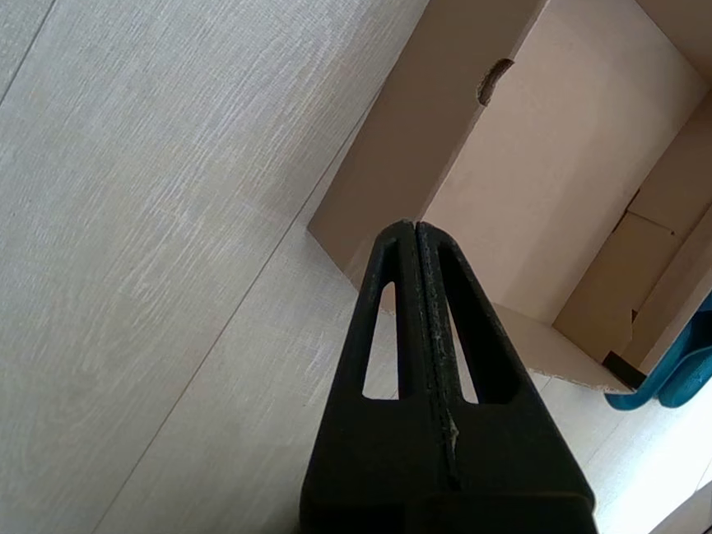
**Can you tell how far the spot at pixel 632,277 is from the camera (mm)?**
Approximately 517 millimetres.

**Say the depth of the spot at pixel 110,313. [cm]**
Approximately 36.8 centimetres.

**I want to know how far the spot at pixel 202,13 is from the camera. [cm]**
Approximately 31.7 centimetres.

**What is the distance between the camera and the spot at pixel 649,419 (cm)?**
Approximately 74.7 centimetres.

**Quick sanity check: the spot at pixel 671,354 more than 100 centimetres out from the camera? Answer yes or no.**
No.

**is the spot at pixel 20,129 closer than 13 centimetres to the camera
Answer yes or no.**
No.

